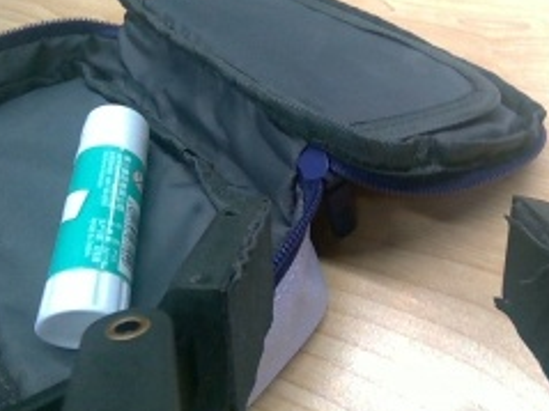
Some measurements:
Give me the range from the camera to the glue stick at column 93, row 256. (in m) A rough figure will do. 0.16 m
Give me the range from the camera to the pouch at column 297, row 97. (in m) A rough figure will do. 0.17 m
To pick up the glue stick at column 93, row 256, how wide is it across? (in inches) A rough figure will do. 1 in
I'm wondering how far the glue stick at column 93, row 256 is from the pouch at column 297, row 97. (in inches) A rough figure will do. 3 in
